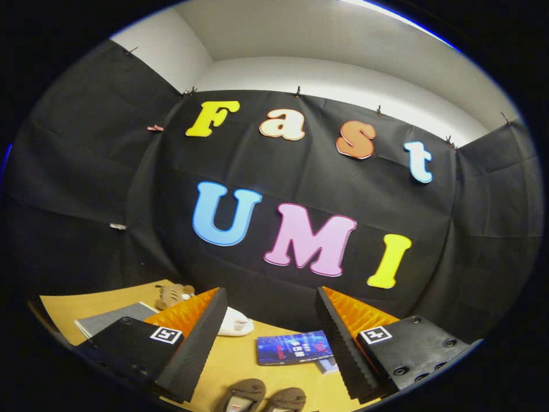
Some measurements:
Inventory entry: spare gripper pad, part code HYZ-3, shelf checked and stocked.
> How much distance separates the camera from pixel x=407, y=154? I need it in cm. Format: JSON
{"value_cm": 79.8}
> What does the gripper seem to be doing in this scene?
Hovering over a tabletop of objects
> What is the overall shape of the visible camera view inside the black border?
The view is rounded, like a circle cut off by the frame.
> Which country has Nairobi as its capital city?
Nairobi is the capital of Kenya.
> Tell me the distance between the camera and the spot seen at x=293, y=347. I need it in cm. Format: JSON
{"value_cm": 44.9}
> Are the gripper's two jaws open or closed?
The gripper's two jaws are open, with a gap between them.
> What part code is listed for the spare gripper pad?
The part code listed is HYZ-3.
